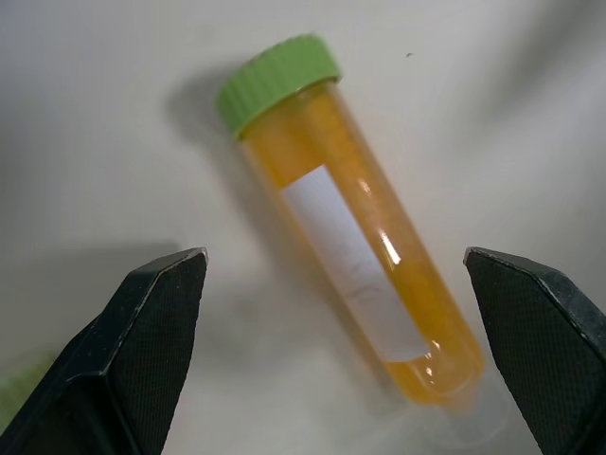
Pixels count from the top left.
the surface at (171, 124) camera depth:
11.4 cm
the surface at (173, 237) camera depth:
11.5 cm
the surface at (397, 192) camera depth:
12.1 cm
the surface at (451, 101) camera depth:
12.1 cm
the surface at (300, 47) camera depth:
9.3 cm
